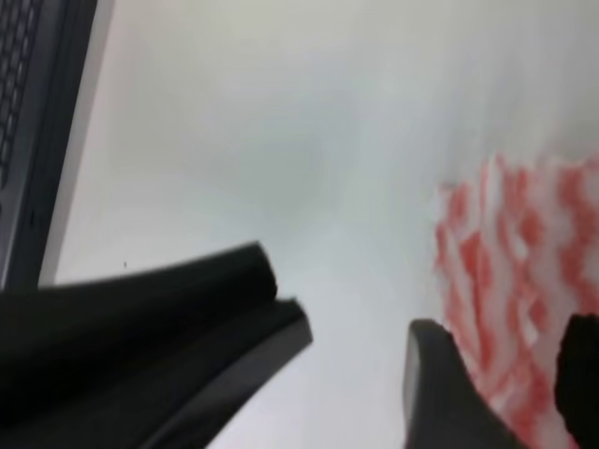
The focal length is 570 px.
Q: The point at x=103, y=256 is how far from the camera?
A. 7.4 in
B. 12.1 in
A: B.
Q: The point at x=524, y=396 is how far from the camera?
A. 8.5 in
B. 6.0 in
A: B.
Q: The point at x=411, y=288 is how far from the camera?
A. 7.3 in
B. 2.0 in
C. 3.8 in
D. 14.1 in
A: A.
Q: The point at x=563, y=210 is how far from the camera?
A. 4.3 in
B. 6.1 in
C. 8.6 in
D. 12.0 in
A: B.
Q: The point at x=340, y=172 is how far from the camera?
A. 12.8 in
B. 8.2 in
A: B.
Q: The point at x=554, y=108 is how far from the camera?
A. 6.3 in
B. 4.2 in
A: A.
